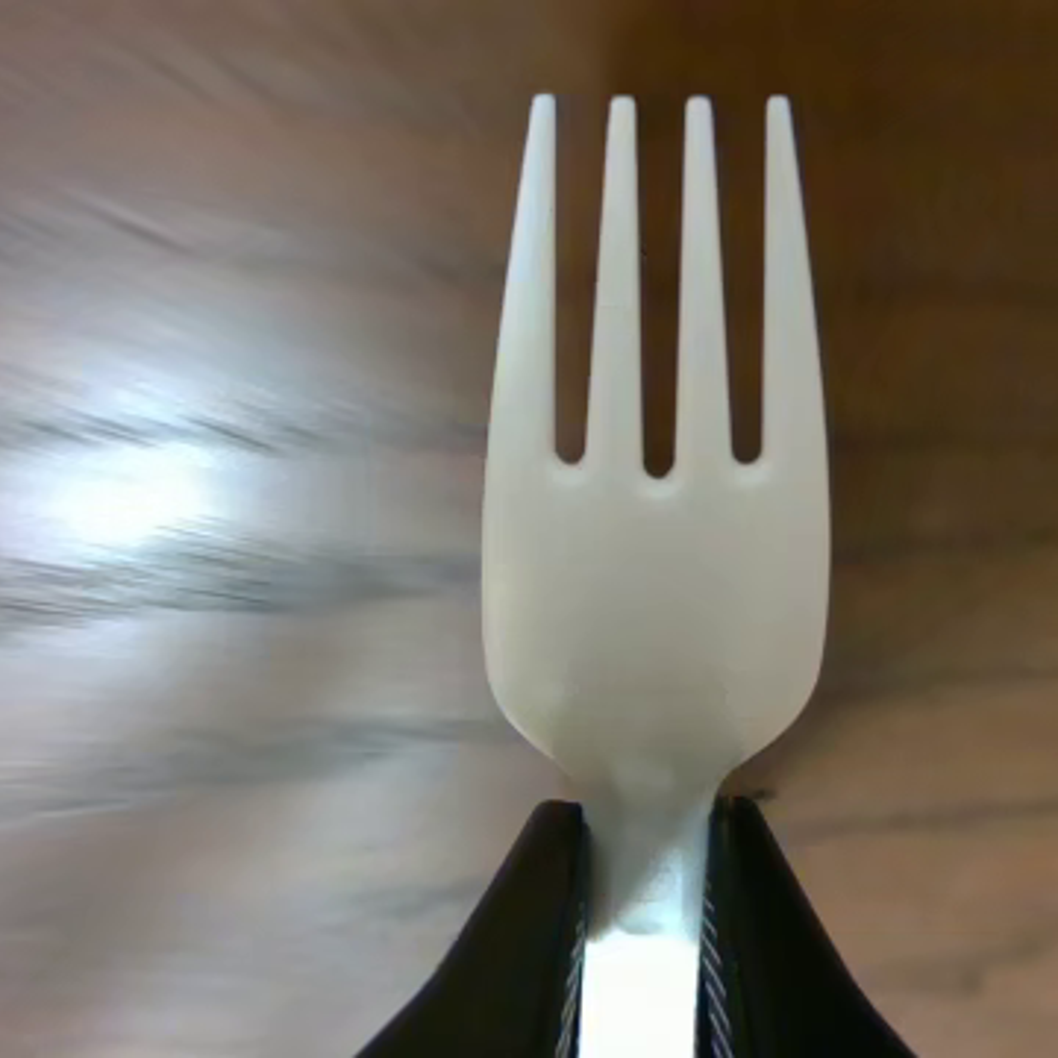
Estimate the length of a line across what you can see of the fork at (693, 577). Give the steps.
Physical size ≈ 3.0 cm
Edges: (483, 577), (827, 577)
Apparent size = 827 − 483 = 344 px
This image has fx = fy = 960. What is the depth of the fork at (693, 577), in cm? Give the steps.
Distance = focal length × physical size ÷ apparent size = 960 × 3.0 ÷ 344 = 8.4 cm
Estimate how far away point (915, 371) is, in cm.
8.1
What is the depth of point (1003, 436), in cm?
8.4
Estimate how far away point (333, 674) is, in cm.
9.4
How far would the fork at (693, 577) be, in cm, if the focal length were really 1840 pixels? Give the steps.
Distance = focal length × physical size ÷ apparent size = 1840 × 3.0 ÷ 344 = 16.0 cm
